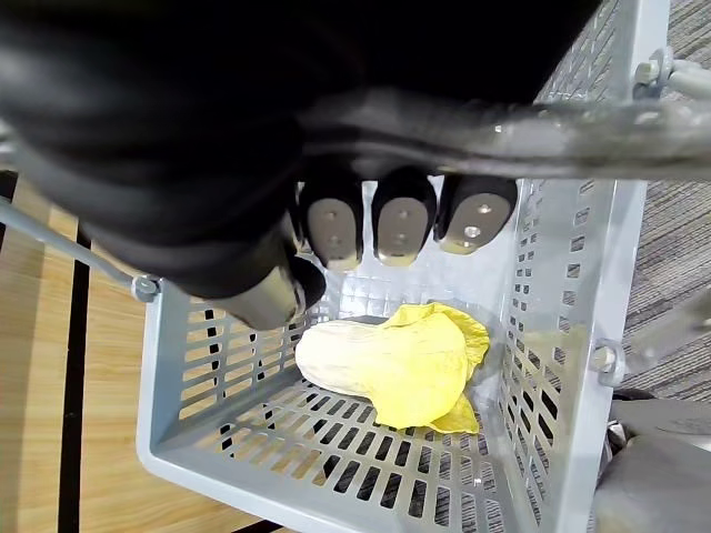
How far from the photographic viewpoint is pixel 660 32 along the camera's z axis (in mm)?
119

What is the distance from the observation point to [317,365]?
1.064 feet

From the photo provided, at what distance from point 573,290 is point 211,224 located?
161mm

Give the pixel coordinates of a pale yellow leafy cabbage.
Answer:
[399,360]

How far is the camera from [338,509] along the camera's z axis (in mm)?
210

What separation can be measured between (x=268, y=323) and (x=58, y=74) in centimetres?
7.8

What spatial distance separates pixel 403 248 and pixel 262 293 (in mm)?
42

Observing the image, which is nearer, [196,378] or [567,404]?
[567,404]

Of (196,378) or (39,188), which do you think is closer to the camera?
(39,188)

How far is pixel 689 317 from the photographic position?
0.12 metres

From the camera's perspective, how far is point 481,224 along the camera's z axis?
8.8 centimetres

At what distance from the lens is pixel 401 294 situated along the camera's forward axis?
35.6 cm

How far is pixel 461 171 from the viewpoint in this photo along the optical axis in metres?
0.07

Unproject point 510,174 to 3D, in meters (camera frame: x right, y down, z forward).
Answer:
(0.032, -0.020, 0.065)

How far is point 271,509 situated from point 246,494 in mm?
19

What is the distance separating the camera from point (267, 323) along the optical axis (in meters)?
0.11

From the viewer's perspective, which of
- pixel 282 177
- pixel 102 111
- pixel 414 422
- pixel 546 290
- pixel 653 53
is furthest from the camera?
pixel 414 422

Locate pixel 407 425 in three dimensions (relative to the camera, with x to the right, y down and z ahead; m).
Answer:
(0.051, 0.123, 0.282)
